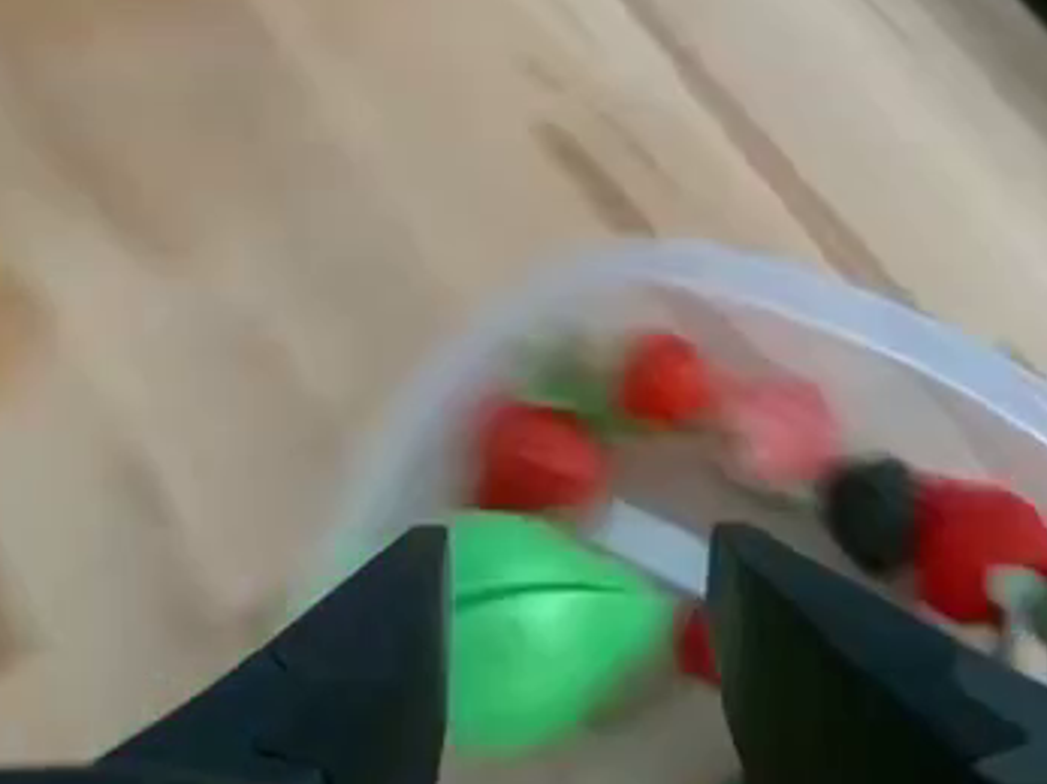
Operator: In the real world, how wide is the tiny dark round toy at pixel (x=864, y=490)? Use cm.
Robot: about 2.0 centimetres
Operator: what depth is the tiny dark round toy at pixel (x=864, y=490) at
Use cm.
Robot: about 22.1 centimetres
